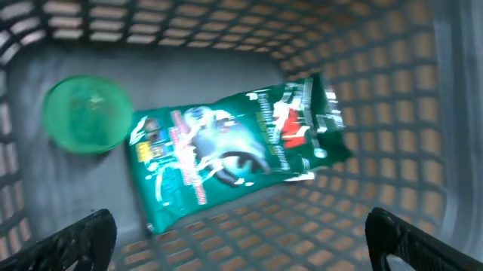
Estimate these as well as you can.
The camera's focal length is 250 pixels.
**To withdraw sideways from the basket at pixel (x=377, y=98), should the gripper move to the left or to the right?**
left

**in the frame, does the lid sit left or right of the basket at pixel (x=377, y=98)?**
left

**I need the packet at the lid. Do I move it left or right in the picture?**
left

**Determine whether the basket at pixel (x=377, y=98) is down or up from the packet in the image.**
up

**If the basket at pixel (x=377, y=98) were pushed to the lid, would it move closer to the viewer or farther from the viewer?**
closer

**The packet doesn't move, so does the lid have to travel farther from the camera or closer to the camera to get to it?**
farther

